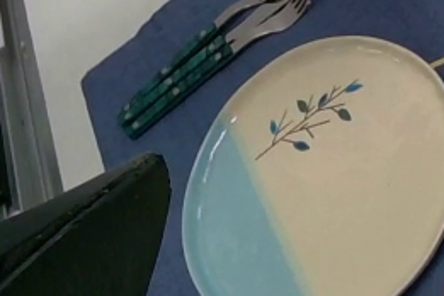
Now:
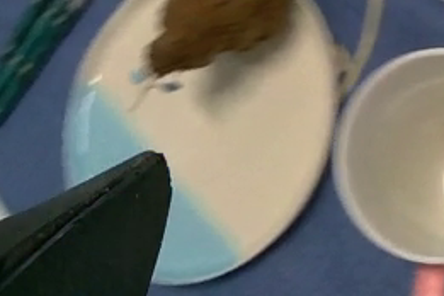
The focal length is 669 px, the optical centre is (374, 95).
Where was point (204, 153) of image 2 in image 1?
[314, 218]
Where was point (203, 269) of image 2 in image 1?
out of view
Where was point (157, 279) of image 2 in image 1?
out of view
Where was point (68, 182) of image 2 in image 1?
[182, 207]
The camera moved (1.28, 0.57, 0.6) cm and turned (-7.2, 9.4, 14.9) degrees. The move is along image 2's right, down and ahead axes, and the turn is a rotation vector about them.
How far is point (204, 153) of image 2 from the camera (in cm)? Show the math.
Same point in image 1: (314, 218)
Lens distortion: small
Without the rotation = (314, 218) rotated by (7.2, -9.4, -14.9) degrees = (227, 161)
Parallax in x = 227 - 204 = 23 px
Pixels from centre = 227 - 374 = -147 px
Depth = (focal length · move right - pixels from centre · move ahead) / parallax = (669 · 1.28 - (-147) · 0.6) / 23 = (856.32 - (-88.2)) / 23 = 944.52 / 23 = 41.1 cm
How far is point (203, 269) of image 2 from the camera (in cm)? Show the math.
Same point in image 1: out of view, so can't triangulate
Estimated depth ≈ 39.4 cm
